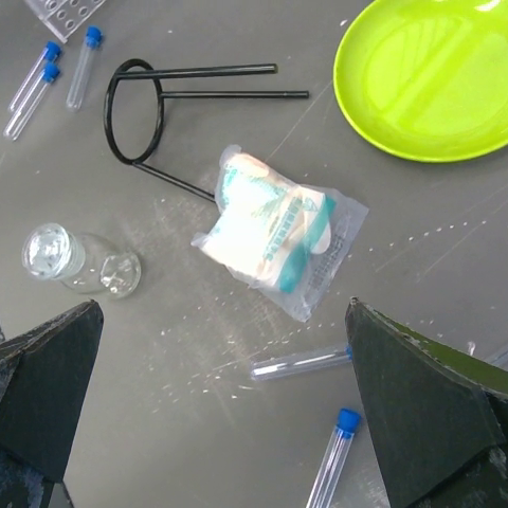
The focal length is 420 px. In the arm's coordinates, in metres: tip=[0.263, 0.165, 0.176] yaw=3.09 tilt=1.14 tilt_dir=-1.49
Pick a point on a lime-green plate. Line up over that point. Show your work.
Lime-green plate: pixel (451, 74)
Going straight down, the gripper lands at: (284, 338)
Offset right in the picture ≈ 0.130 m
Offset up in the picture ≈ 0.190 m
Picture right, in the arm's axes = (cos(yaw), sin(yaw)) = (cos(3.09), sin(3.09)) = (-0.999, 0.052)
Picture up, in the arm's axes = (-sin(yaw), cos(yaw)) = (-0.052, -0.999)
Move = offset right * picture right + offset up * picture up = 0.130 * (-0.999, 0.052) + 0.190 * (-0.052, -0.999) = (-0.140, -0.183) m
New position = tip + move = (0.263, 0.165) + (-0.140, -0.183) = (0.123, -0.018) m
Length of the move = sqrt((-0.140)^2 + (-0.183)^2) = 0.230 m
Lined up already (within 0.02 m)? 0.230 >= 0.02, so no
